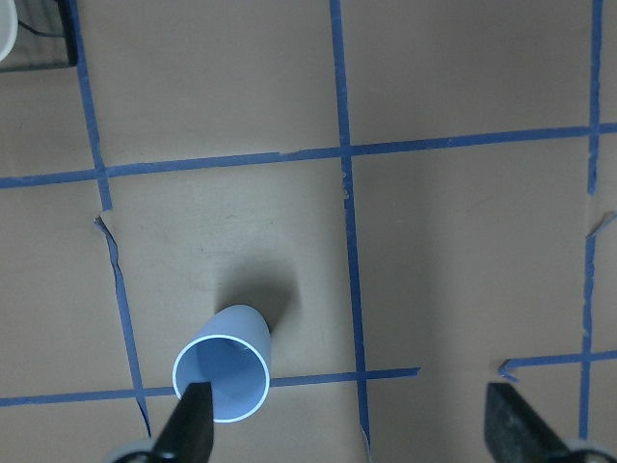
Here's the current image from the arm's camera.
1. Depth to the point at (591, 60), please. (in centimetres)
I'd say 40.2 cm.
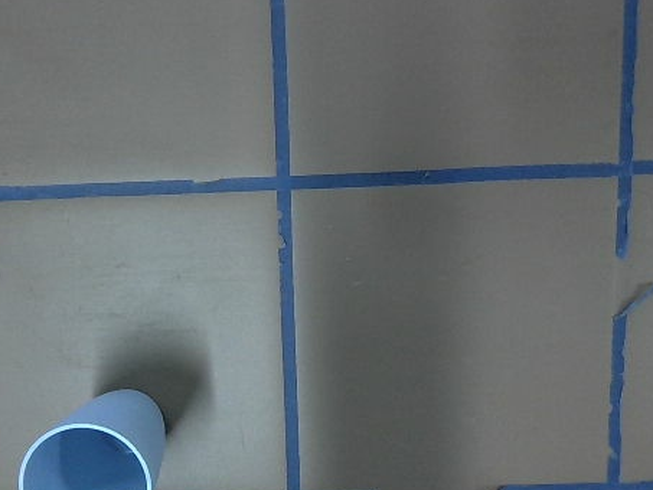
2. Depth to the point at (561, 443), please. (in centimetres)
I'd say 50.7 cm.
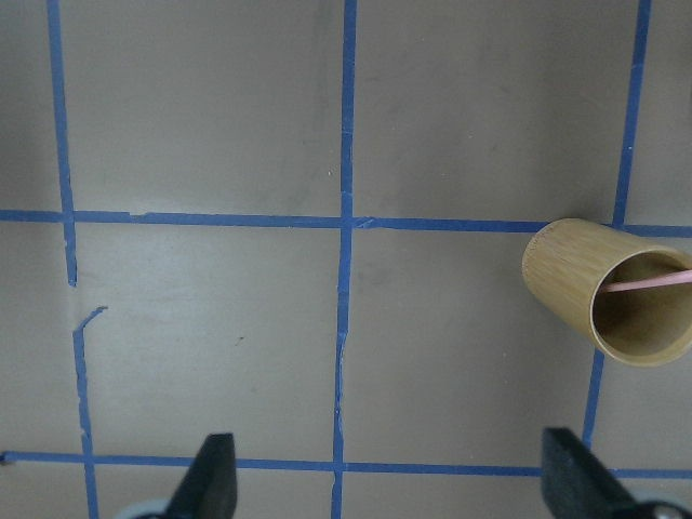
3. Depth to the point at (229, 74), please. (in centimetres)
I'd say 41.4 cm.
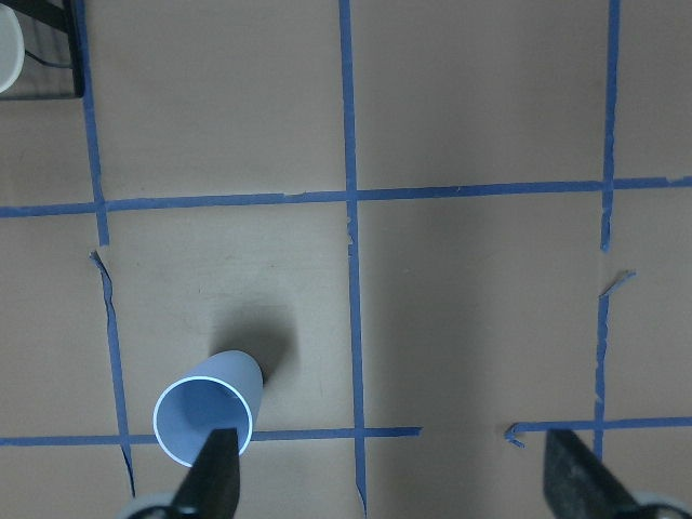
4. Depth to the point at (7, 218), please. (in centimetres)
I'd say 48.2 cm.
